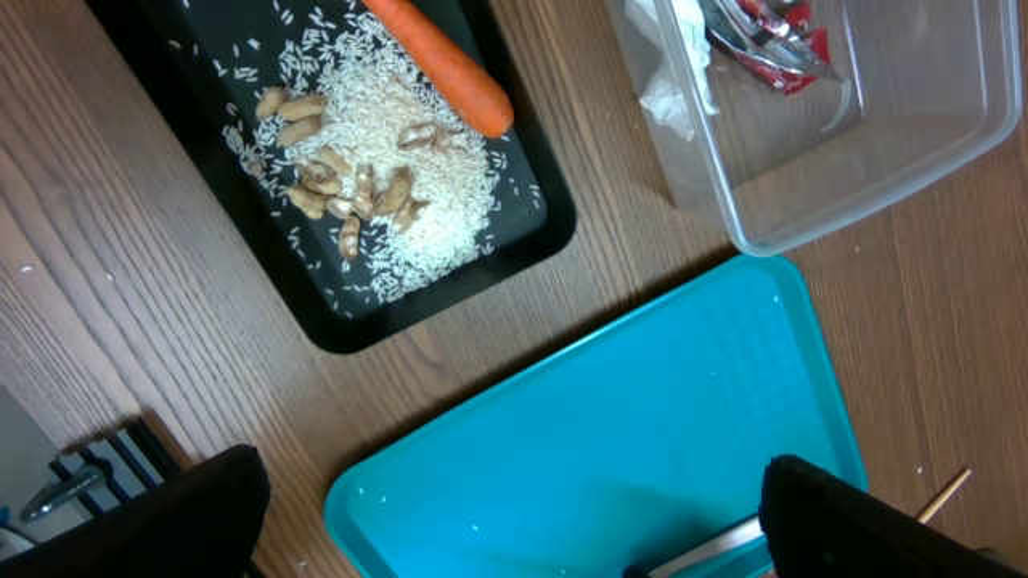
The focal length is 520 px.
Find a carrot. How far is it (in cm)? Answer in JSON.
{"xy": [466, 85], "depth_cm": 30.9}
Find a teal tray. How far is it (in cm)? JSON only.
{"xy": [590, 468], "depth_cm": 43.1}
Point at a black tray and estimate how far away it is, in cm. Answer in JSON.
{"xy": [344, 321], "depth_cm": 35.9}
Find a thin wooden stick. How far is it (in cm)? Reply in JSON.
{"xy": [951, 488], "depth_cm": 51.5}
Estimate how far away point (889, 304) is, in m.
0.439
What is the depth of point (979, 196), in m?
0.424
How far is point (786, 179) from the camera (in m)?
0.381
